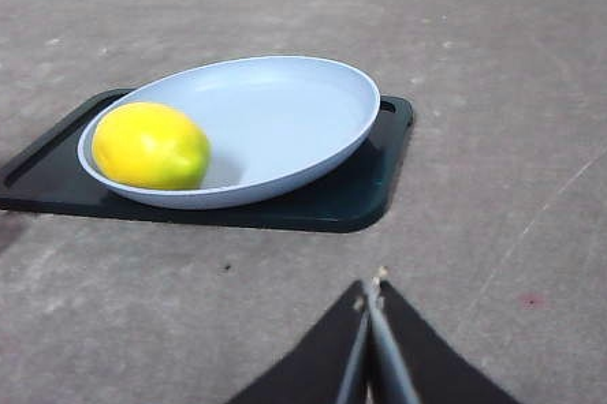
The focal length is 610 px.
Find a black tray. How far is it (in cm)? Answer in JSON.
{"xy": [45, 179], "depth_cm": 41.1}
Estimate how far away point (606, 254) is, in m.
0.32
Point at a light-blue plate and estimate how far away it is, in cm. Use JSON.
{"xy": [282, 118], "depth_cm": 44.9}
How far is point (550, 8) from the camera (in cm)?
64.8
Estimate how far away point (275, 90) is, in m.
0.48
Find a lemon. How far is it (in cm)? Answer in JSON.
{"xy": [148, 145], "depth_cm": 34.7}
